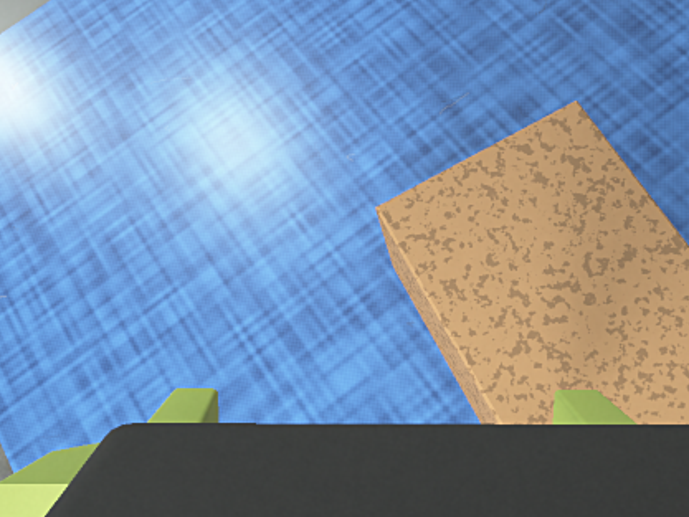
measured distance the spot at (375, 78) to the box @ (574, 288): 13 cm
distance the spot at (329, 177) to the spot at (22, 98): 15 cm
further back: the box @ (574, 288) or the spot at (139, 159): the spot at (139, 159)
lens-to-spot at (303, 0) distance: 28 cm
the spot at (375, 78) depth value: 26 cm
